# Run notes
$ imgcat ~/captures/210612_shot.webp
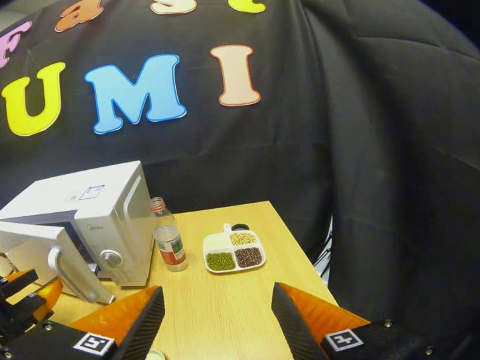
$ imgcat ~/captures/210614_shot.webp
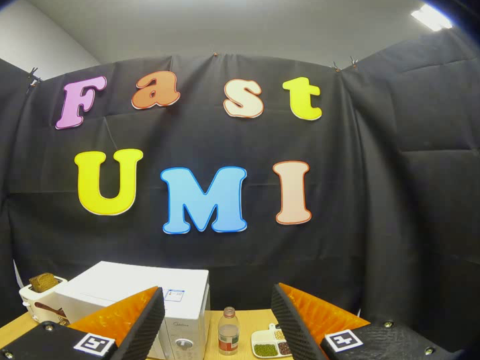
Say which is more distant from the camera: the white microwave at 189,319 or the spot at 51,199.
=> the spot at 51,199
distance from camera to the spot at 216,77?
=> about 37.2 inches
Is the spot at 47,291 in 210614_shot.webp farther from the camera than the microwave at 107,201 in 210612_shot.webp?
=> yes
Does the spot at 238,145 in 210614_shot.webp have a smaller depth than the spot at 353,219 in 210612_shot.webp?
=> no
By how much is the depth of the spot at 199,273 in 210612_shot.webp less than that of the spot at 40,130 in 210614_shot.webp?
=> 8.6 inches
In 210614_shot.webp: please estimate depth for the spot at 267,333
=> about 21.5 inches
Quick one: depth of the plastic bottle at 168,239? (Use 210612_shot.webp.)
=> about 17.4 inches
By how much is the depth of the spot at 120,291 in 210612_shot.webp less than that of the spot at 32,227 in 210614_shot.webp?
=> 9.1 inches
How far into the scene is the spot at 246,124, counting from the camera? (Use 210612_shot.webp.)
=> about 31.2 inches
